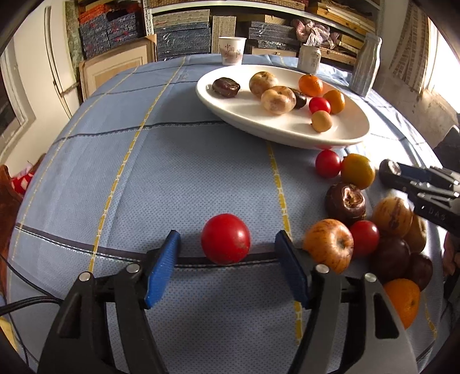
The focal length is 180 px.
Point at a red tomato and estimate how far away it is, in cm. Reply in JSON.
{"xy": [226, 236], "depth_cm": 9.7}
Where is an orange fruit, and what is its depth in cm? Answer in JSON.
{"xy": [310, 85], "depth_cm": 24.2}
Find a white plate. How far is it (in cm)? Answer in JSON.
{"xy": [243, 110], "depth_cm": 21.1}
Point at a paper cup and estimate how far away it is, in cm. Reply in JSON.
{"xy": [230, 46], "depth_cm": 33.7}
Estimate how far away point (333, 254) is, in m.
0.09
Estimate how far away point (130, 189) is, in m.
0.15
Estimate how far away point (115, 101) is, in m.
0.27
